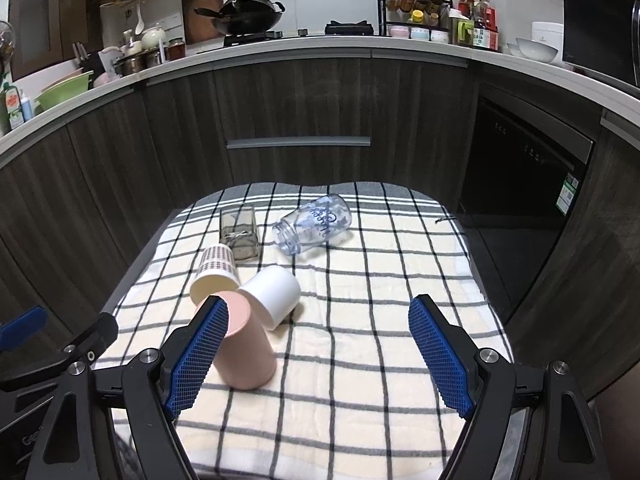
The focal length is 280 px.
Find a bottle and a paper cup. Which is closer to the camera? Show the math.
Bottle: pixel (307, 227), depth ~ 43.3 cm
Paper cup: pixel (272, 292), depth ~ 32.5 cm
Comparison: 32.5 < 43.3
Answer: paper cup
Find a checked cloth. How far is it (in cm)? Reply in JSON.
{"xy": [350, 419], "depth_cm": 24.6}
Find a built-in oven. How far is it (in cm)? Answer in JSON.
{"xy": [528, 160], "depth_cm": 56.4}
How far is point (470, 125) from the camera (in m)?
0.923
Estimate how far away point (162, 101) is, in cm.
100.0
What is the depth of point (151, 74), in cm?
90.2
